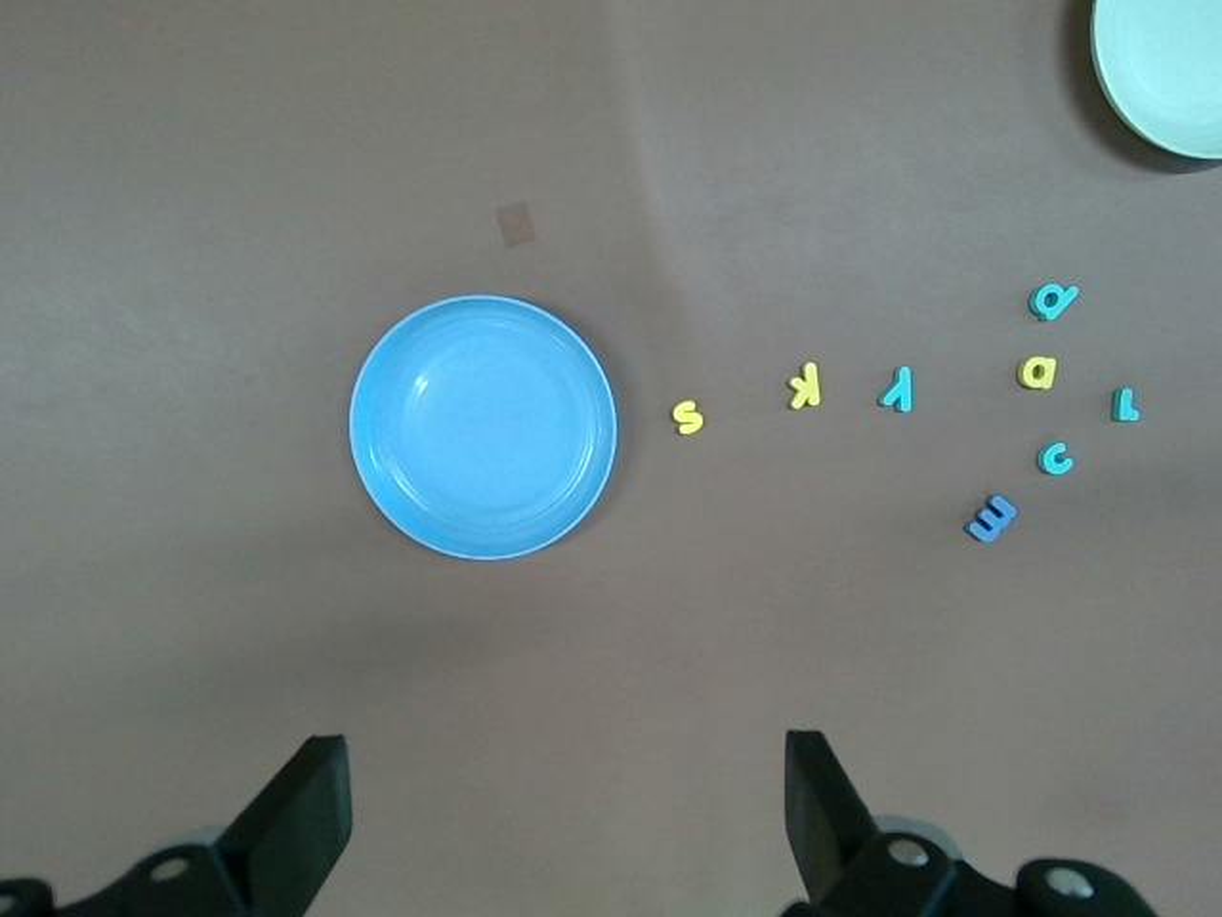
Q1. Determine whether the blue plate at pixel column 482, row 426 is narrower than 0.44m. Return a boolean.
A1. True

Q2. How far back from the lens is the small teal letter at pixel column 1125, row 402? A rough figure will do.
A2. 0.58m

